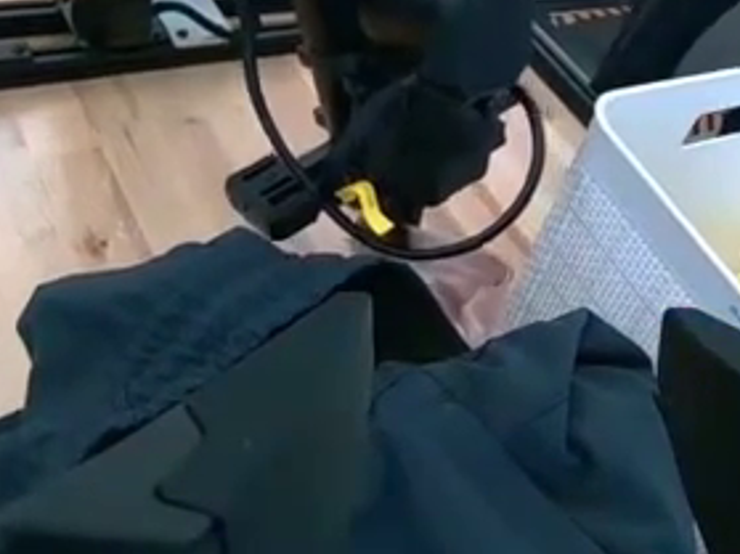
**What's the camera depth reading for the surface at x=301, y=494 in inches? Answer in JSON.**
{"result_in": 3.0}

**In this picture, how far from the camera is the surface at x=181, y=515 in inches? Answer in JSON.**
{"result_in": 2.3}

**Give the depth of the surface at x=54, y=163 relative to the camera. (Unit: inches) Answer in JSON.**
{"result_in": 22.9}

**What's the depth of the surface at x=449, y=19 in this frame in inches? Answer in JSON.**
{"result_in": 14.5}

**How much distance separates the camera from the surface at x=444, y=449 in inches? Answer in JSON.**
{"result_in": 11.1}

**Say whether the surface at x=420, y=311 is located less than 30 inches from the camera that shot this. Answer in JSON.**
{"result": true}

**Give me the range from the camera to the surface at x=425, y=117. (Unit: inches) Answer in JSON.**
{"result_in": 16.5}

**Calculate the distance from the surface at x=425, y=117 to the surface at x=301, y=494. (Unit: inches) Answer in JSON.**
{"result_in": 14.1}

